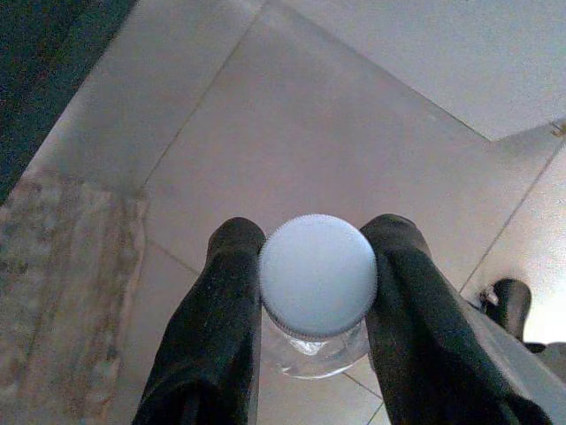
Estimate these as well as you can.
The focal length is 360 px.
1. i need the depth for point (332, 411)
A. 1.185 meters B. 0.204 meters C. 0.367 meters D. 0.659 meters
D
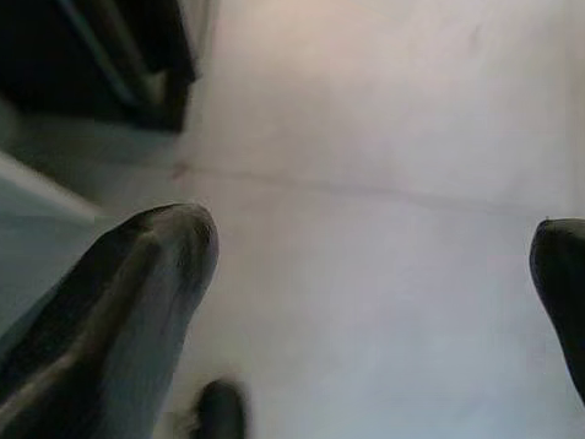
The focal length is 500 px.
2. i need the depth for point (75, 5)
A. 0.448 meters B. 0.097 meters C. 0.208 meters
A
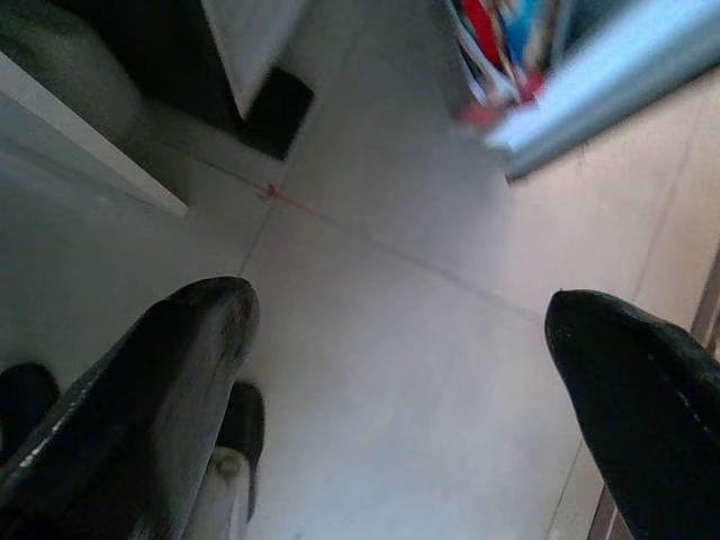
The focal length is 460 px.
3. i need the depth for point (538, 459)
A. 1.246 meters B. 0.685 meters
B
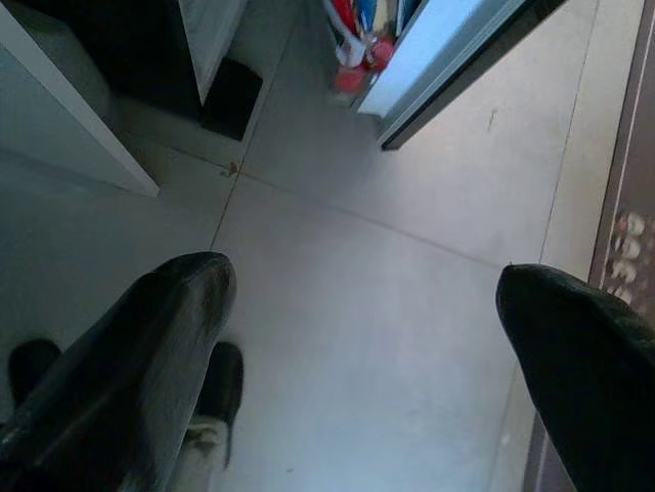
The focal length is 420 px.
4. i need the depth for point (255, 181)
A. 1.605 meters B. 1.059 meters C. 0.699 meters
C
